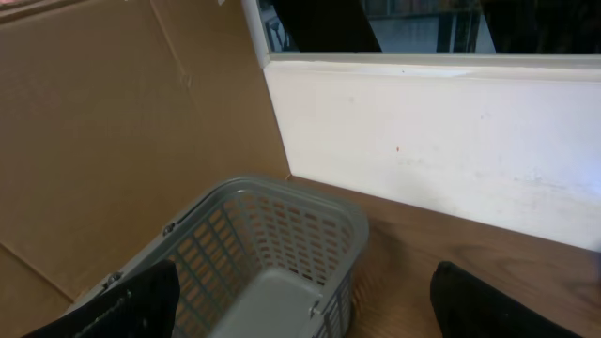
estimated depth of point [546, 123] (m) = 0.525
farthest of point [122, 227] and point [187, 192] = point [187, 192]
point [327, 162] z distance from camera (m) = 0.880
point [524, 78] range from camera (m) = 0.504
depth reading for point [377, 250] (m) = 0.714
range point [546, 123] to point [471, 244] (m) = 0.295
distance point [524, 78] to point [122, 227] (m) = 0.751
